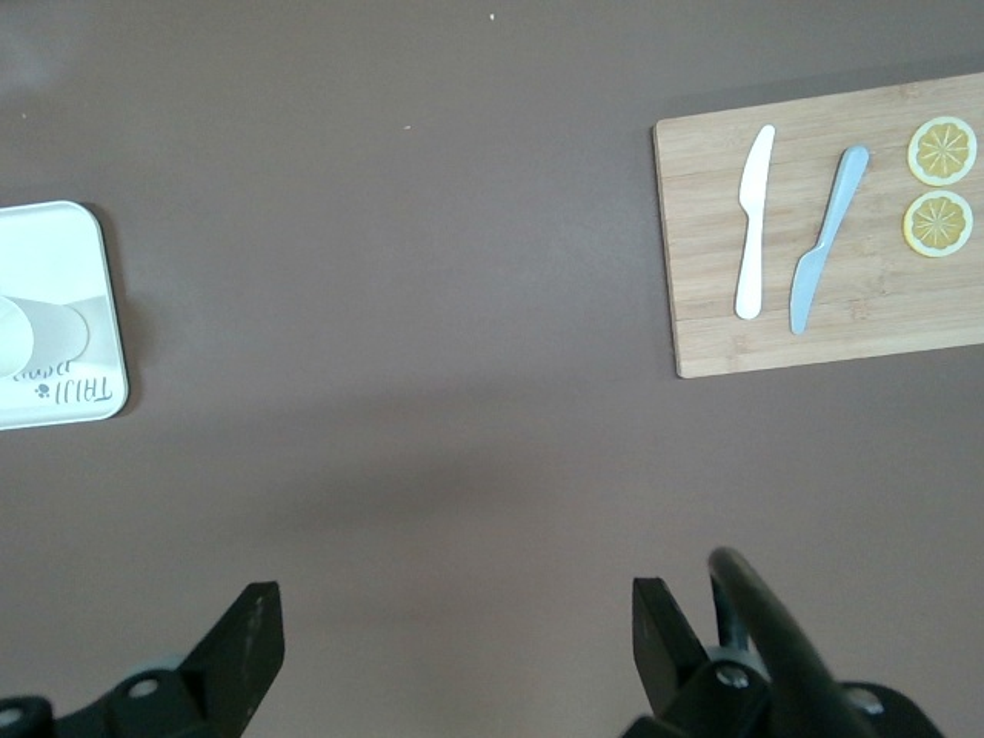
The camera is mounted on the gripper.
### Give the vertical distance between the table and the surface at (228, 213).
Roughly 0.0 centimetres.

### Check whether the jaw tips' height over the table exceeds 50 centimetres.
No.

